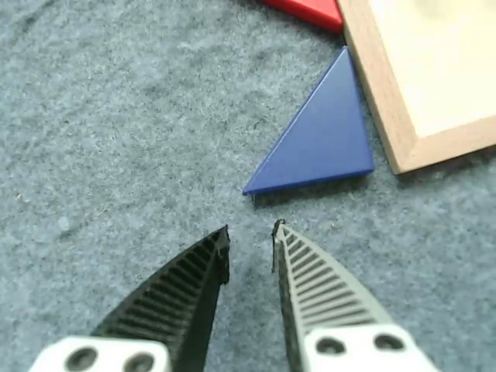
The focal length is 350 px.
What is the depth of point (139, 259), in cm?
14.2
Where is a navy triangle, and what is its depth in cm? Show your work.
Location: (318, 143)
Opposite edges: (293, 119), (368, 172)
Span in pixels = sqrt((368 - 293)**2 + (172 - 119)**2) = 92 px
Real span ~ 3.2 cm
Depth = focal length * real span / span in pixels = 350 * 3.2 / 92 = 12.2 cm
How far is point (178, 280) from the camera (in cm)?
9.9
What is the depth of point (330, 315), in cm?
8.0
